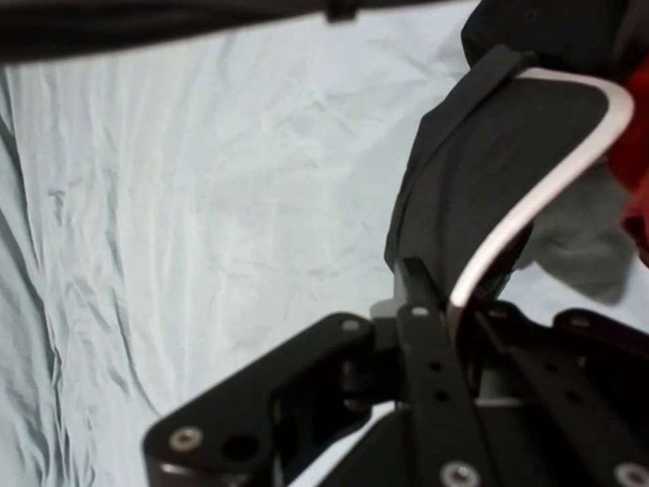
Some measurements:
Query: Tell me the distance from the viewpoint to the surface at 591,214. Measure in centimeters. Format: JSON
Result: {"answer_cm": 32.2}
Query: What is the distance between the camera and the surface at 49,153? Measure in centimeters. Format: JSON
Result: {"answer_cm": 86.5}
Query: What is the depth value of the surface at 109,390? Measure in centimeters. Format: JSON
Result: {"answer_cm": 79.4}
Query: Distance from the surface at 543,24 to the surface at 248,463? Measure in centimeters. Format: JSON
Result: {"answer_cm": 30.1}
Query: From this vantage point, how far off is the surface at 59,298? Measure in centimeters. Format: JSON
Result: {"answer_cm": 88.6}
